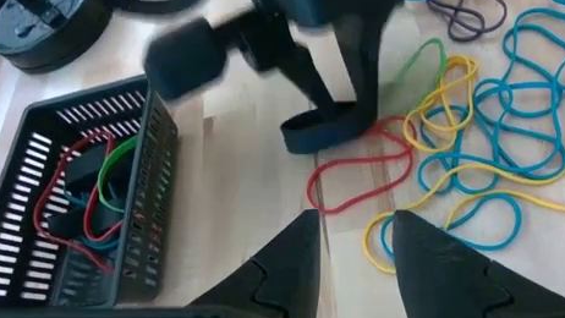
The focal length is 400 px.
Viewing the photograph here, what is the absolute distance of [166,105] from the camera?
337 mm

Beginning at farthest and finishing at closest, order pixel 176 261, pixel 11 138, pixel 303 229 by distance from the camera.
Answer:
pixel 11 138 → pixel 176 261 → pixel 303 229

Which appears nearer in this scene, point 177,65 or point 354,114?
point 177,65

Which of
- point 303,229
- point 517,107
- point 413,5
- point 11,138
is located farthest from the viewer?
point 11,138

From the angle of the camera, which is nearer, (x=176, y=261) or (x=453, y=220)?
(x=453, y=220)

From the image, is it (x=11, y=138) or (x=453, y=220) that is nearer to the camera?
(x=453, y=220)

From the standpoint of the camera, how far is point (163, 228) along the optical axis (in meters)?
0.276

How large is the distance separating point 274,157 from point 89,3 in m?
0.272

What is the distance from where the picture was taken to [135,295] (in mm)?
234

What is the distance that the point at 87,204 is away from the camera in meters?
0.288

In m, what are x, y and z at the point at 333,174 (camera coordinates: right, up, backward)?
(0.033, -0.010, -0.255)

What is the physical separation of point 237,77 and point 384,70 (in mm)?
118

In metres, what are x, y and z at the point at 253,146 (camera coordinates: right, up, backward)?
(-0.020, 0.009, -0.288)

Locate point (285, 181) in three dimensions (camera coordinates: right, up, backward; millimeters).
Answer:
(3, -15, -266)

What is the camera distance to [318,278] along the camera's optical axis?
0.295 feet

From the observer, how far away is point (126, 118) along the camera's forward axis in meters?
0.309

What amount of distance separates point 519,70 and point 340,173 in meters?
0.132

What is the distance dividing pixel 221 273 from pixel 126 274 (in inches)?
2.18

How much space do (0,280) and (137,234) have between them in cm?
9.9

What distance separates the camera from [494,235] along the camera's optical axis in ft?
0.667

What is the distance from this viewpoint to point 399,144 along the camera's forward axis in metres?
0.246

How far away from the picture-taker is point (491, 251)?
0.200 metres

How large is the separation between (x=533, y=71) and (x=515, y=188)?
0.081 meters
